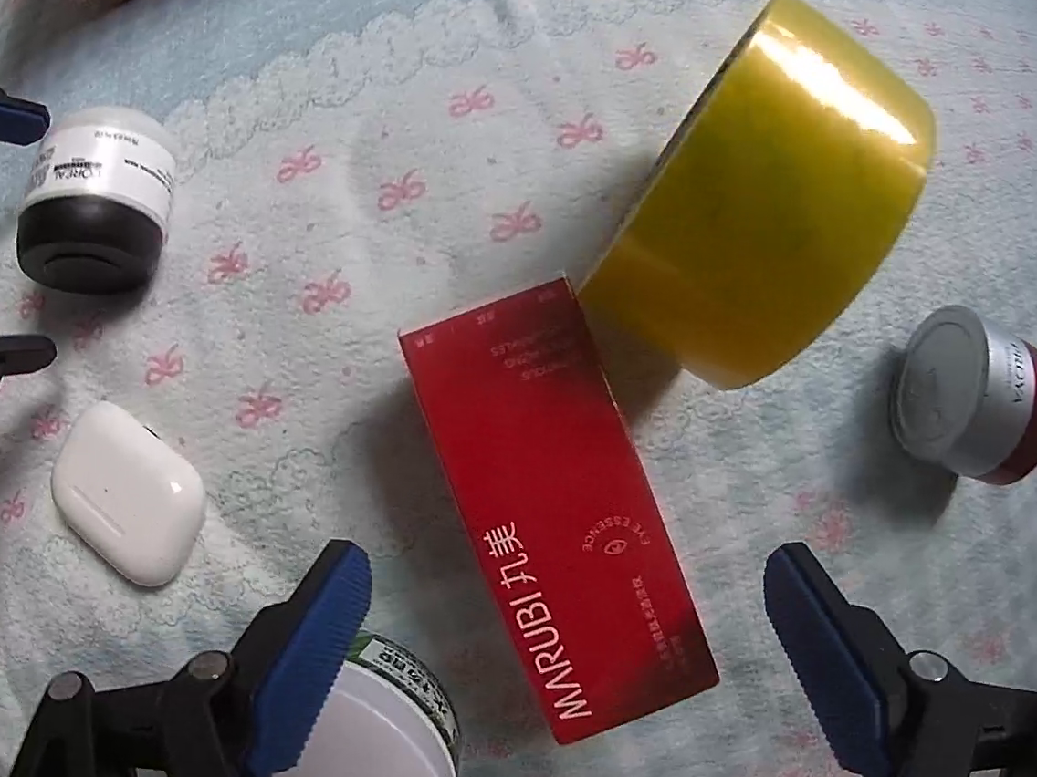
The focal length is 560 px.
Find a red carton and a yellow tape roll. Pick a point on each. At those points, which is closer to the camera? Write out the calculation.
Red carton: pixel (544, 474), depth ≈ 11.8 cm
Yellow tape roll: pixel (792, 173), depth ≈ 8.2 cm
Depths: 8.2 < 11.8
Closer: yellow tape roll
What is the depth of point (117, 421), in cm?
13.1
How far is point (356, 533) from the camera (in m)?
0.148
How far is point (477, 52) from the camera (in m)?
0.166
